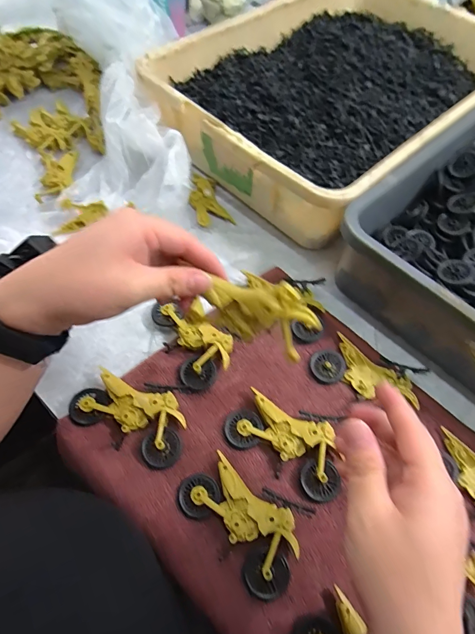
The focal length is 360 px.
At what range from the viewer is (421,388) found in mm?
383

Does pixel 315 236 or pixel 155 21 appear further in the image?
pixel 155 21

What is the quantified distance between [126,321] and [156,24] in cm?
41.1

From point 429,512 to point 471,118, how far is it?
51.9 centimetres

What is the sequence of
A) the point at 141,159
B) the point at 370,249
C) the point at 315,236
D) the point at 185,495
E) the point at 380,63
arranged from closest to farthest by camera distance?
the point at 185,495 < the point at 370,249 < the point at 315,236 < the point at 141,159 < the point at 380,63

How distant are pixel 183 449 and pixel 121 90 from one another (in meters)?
0.452

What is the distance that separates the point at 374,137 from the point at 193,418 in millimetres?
451

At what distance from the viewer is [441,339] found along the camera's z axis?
1.252 feet

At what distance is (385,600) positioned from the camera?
151mm

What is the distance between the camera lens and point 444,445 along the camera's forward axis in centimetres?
34.2

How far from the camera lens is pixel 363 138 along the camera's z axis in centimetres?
53.2

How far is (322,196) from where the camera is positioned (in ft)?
1.309

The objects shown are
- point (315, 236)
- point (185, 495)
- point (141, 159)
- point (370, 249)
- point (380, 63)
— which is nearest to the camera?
point (185, 495)

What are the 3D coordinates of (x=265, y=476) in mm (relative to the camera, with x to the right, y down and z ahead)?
(27, 153, 326)

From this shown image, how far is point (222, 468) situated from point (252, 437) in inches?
1.67

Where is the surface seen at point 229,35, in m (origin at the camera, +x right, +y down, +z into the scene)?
(-0.012, -0.405, 0.591)

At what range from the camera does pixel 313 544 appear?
0.294 m

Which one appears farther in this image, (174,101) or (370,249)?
(174,101)

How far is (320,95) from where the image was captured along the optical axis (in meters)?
0.578

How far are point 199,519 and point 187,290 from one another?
0.663 ft

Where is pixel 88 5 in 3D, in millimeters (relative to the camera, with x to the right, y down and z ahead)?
(-209, -426, 566)

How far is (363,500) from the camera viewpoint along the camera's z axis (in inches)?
7.17

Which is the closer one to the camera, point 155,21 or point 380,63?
point 155,21
